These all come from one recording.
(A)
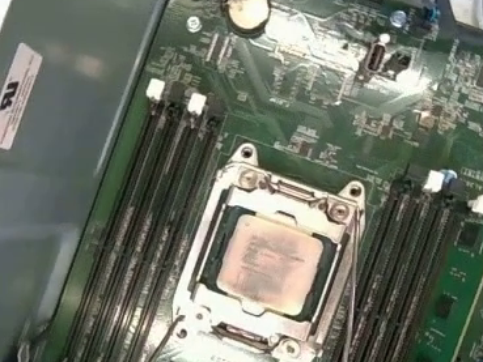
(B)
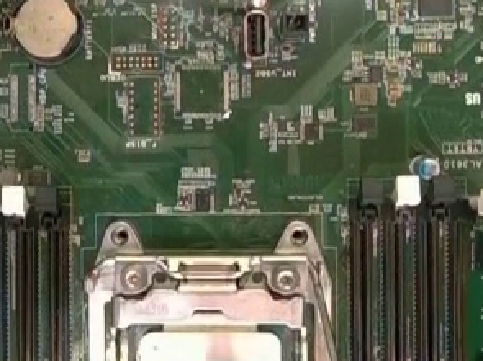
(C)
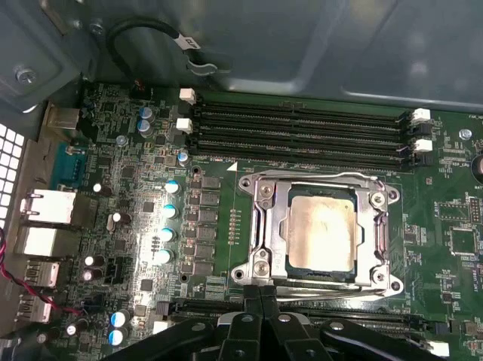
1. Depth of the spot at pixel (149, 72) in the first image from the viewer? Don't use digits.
Two hundred fifty-eight millimetres.
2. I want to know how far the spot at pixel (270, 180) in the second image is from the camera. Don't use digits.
Two hundred five millimetres.
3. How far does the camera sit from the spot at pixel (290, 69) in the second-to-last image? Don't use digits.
Two hundred five millimetres.
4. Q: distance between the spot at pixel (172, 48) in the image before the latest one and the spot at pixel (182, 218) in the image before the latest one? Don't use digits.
Fifty-four millimetres.
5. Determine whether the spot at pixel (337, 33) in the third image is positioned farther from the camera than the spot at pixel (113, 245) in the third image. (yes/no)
No.
